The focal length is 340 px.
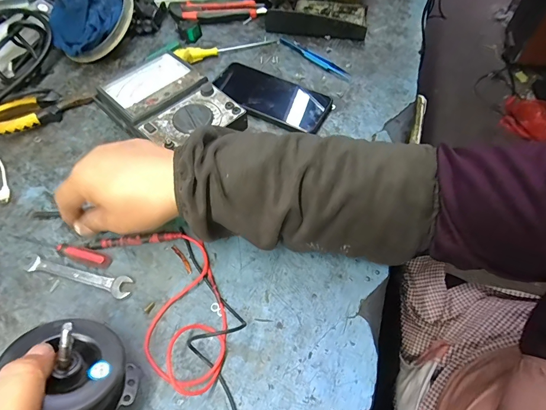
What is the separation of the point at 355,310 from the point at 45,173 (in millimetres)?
391

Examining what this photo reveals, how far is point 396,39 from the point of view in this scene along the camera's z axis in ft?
1.772

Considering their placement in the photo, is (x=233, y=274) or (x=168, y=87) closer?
(x=233, y=274)

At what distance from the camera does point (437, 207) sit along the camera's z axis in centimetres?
29.7

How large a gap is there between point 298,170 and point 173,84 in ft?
0.751

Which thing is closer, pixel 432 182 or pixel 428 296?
pixel 432 182

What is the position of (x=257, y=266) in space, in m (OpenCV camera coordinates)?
(-0.016, 0.063, 0.348)

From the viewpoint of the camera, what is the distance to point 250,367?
29.9 cm

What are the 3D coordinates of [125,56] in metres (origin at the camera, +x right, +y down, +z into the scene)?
(-0.229, -0.231, 0.528)

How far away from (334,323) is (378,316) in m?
0.044

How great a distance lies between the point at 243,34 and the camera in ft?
1.826

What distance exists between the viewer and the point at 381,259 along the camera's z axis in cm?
32.9

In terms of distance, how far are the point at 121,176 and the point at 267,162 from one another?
0.419 feet

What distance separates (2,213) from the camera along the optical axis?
0.384 meters

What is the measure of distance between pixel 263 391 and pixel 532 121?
65.98 inches

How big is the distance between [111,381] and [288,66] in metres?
0.450

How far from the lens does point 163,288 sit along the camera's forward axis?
33.5cm

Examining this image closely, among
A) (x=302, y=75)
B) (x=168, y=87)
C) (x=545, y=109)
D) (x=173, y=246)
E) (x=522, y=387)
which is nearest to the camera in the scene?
(x=522, y=387)

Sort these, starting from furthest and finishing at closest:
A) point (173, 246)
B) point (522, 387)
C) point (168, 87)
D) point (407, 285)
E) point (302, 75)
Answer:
point (407, 285) → point (302, 75) → point (168, 87) → point (173, 246) → point (522, 387)

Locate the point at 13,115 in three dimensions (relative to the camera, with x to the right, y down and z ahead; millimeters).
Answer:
(-342, -118, 448)

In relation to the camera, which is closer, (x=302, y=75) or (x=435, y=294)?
(x=302, y=75)

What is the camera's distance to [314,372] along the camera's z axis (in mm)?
294

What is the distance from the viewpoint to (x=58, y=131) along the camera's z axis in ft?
1.474
